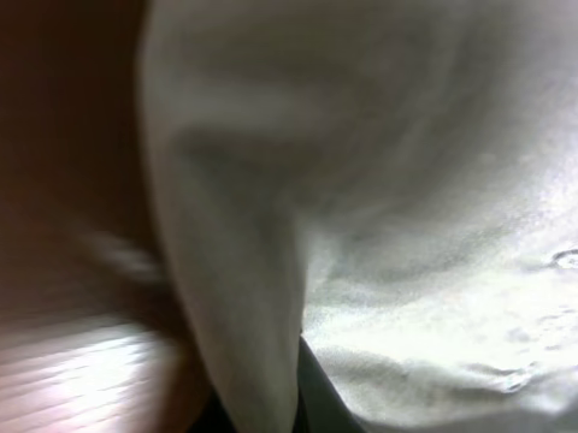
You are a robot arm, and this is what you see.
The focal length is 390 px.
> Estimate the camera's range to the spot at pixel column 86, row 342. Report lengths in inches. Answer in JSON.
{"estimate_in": 3.4}
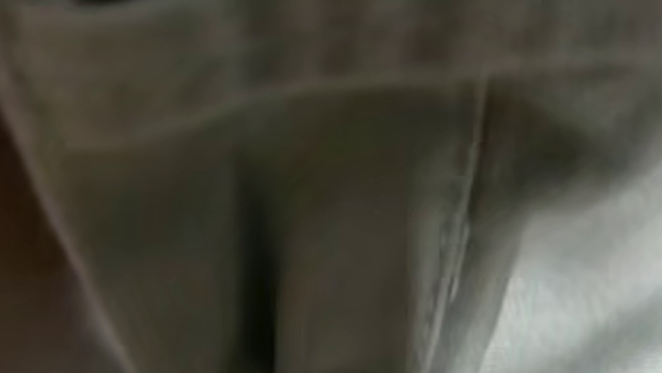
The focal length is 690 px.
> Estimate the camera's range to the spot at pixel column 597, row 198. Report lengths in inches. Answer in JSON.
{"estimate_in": 4.0}
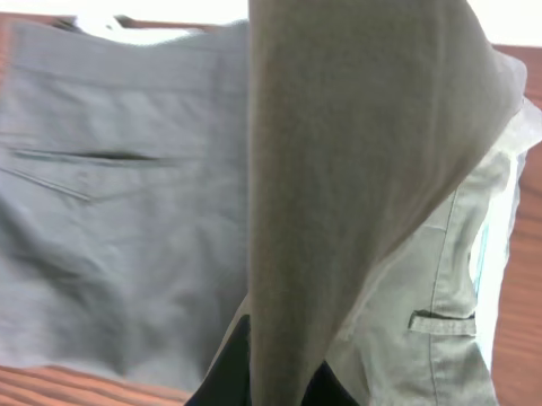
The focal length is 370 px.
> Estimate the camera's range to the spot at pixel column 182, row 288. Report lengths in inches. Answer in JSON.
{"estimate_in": 10.1}
